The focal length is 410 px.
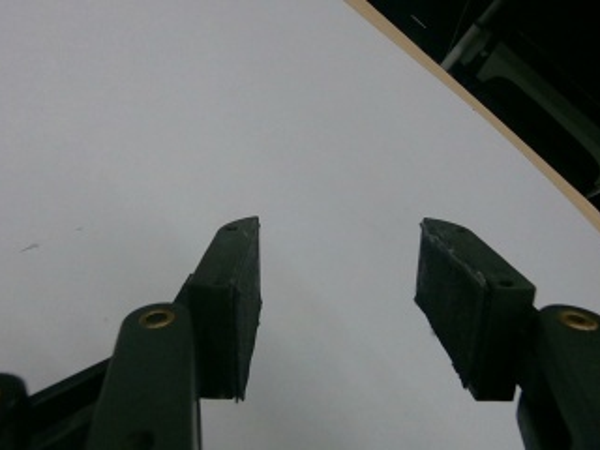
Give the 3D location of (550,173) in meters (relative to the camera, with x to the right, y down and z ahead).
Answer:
(0.265, -0.054, 0.425)

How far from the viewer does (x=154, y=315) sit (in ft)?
0.22

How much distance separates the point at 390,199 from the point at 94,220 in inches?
7.07

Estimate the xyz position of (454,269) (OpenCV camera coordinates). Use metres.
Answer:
(0.032, 0.009, 0.083)

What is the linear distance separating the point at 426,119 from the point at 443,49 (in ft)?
5.15

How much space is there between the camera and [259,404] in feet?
0.54

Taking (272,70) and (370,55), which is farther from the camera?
(370,55)

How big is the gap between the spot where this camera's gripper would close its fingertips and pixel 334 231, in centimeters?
12.4

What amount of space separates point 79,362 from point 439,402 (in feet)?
0.54

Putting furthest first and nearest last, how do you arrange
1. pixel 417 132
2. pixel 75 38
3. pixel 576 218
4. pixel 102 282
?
pixel 576 218 → pixel 417 132 → pixel 75 38 → pixel 102 282

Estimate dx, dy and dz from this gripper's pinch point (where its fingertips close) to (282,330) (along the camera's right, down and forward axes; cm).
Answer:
(-1.8, 4.2, 7.5)

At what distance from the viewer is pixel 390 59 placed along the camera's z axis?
394 millimetres

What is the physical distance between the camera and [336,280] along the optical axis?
0.22 metres

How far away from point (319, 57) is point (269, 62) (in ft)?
0.19

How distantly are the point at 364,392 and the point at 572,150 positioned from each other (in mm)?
1193

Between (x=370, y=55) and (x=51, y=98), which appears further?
(x=370, y=55)

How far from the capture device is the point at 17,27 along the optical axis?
0.728ft

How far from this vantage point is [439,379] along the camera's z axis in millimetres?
209

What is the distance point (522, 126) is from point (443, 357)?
1017 millimetres

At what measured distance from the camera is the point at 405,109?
350mm

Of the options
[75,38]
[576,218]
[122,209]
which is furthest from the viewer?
[576,218]

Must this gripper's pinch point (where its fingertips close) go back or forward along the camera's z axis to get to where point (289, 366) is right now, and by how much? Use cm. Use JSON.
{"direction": "forward", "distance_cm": 6.7}

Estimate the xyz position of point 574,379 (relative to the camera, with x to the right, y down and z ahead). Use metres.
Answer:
(0.037, 0.021, 0.054)

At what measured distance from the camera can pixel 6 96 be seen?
195mm

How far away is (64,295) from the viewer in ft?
0.52

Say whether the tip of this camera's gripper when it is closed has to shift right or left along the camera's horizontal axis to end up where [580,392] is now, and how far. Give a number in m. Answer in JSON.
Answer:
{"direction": "right", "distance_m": 0.026}

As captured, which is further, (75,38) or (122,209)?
(75,38)
